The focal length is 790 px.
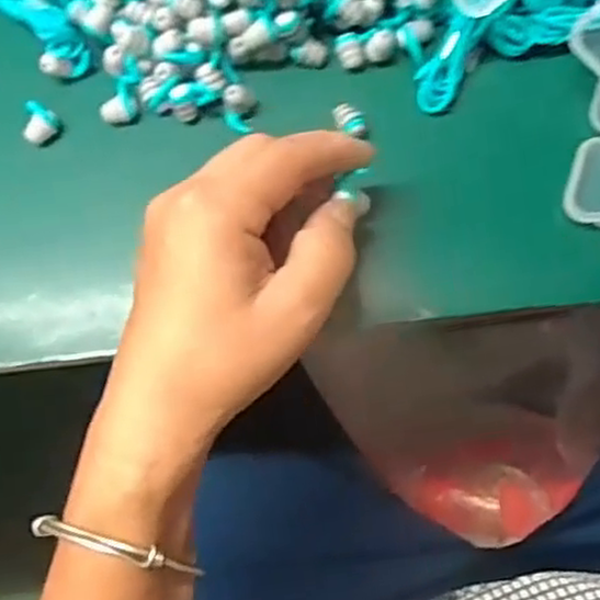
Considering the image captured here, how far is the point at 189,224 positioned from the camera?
0.836 feet

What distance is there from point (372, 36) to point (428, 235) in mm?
87

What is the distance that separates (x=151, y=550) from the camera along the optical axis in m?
0.26

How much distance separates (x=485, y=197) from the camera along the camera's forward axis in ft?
1.12

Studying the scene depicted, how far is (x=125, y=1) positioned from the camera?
342 millimetres

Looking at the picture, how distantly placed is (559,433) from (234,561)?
0.810ft

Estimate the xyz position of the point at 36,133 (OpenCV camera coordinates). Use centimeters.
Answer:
(-11.1, -7.0, 34.0)

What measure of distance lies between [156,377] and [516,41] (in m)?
0.21

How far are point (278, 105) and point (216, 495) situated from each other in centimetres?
21.6

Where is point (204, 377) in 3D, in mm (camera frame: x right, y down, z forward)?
(-30, 25, 249)

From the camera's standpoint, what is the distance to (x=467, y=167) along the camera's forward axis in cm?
34.3

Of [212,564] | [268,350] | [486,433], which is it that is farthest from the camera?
[486,433]

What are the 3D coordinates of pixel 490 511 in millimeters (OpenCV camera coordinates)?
(129, 143, 527)

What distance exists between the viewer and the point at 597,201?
1.067 ft

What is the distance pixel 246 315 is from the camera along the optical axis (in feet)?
0.83

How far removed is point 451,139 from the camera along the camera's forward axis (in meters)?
0.34

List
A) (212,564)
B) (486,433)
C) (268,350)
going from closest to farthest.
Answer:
1. (268,350)
2. (212,564)
3. (486,433)

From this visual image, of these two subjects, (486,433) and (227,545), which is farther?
(486,433)

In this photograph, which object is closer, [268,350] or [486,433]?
[268,350]

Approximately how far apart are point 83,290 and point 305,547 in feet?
0.69

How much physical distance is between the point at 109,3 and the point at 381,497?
12.37 inches

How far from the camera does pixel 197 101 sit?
33.5 centimetres
